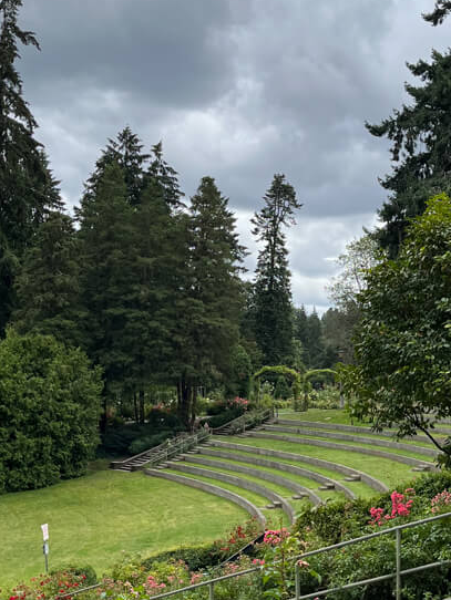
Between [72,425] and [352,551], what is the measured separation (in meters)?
19.3

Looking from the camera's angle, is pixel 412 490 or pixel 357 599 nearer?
pixel 357 599

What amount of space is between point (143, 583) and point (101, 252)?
29.1 m

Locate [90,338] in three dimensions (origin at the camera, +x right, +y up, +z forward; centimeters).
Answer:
(-570, -162, 3061)

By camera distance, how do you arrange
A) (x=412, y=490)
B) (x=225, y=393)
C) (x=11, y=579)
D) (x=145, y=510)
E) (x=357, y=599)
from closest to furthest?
(x=357, y=599)
(x=412, y=490)
(x=11, y=579)
(x=145, y=510)
(x=225, y=393)

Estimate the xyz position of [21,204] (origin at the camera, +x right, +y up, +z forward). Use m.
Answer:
(-9.07, 4.26, 32.37)

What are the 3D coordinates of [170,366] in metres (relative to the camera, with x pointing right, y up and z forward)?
(-2.31, -2.80, 30.25)

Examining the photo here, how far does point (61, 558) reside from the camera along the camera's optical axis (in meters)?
16.2

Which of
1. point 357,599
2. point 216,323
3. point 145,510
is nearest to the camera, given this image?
point 357,599

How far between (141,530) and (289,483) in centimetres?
509

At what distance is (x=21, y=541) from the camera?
58.9ft

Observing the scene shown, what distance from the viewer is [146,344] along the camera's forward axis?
29944 millimetres

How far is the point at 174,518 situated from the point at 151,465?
27.9ft

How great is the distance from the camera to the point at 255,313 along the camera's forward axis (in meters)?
48.4

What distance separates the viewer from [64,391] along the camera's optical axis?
25.7 m

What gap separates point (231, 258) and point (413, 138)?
10559 mm

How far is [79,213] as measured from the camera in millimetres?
37392

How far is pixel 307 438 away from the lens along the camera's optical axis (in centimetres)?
2775

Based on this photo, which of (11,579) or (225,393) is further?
(225,393)

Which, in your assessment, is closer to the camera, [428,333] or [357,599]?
[357,599]

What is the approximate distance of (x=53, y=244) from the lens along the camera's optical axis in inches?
1183

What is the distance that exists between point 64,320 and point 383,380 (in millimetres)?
20000

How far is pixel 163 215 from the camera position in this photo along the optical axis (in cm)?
3247
